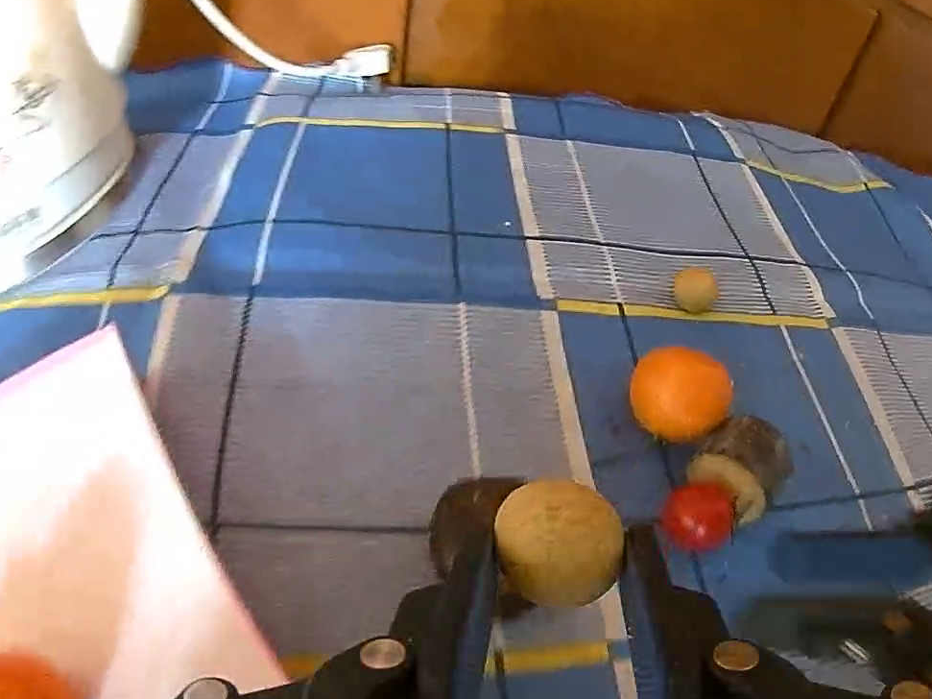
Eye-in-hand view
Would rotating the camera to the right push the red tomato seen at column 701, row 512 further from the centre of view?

No

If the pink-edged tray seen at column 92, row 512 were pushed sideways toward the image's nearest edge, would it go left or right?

Left

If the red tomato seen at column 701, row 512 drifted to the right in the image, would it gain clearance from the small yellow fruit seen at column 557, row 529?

Yes

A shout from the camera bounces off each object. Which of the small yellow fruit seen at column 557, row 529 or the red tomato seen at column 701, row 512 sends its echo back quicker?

The small yellow fruit

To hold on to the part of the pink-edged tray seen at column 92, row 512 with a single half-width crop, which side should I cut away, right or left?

Right

